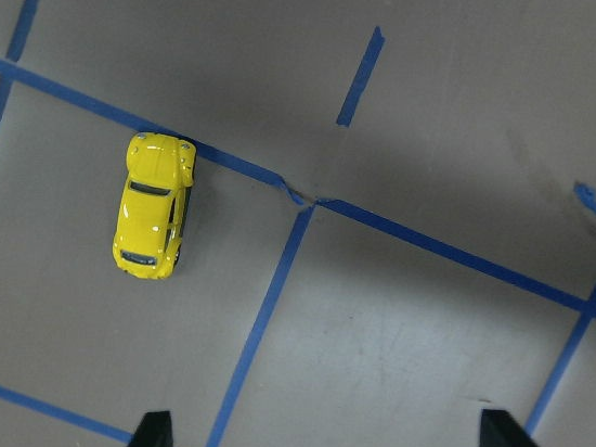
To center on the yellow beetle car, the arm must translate left.
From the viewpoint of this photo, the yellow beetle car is 35.3cm away.
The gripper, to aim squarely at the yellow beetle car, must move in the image up.
